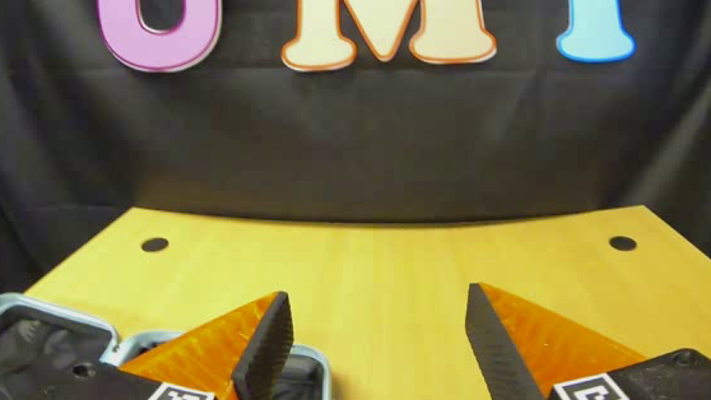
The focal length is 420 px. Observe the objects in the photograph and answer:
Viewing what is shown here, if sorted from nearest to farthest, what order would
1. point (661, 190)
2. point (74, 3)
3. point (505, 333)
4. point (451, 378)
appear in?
point (505, 333)
point (451, 378)
point (74, 3)
point (661, 190)

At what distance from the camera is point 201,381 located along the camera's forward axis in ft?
0.298

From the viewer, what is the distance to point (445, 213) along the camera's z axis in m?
0.765

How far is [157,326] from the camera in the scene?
19.42 inches

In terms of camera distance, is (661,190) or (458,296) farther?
(661,190)

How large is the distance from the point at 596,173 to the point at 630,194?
0.419 ft

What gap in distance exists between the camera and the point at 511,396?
8.9 cm

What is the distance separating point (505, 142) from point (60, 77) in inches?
34.46

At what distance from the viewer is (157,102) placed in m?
0.656

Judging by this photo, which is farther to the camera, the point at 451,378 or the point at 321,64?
the point at 321,64

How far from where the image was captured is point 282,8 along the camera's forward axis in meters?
0.563

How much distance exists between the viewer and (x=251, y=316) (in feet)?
0.437

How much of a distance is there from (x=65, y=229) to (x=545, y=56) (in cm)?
112.6

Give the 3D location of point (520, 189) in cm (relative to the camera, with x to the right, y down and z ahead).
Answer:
(30.9, -1.4, 72.6)

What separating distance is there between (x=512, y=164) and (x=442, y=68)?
0.241 metres

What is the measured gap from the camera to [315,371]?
1.241 ft

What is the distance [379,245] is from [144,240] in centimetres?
43.2

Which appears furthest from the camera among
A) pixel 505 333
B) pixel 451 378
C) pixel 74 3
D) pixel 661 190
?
pixel 661 190

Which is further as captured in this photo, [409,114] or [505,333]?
[409,114]

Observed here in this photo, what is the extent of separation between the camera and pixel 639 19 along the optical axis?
0.530 metres

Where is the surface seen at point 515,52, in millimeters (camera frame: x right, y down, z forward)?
(263, -263, 586)

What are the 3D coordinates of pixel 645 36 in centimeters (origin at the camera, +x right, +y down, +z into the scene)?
(53.0, -30.6, 54.4)

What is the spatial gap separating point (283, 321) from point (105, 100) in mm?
730
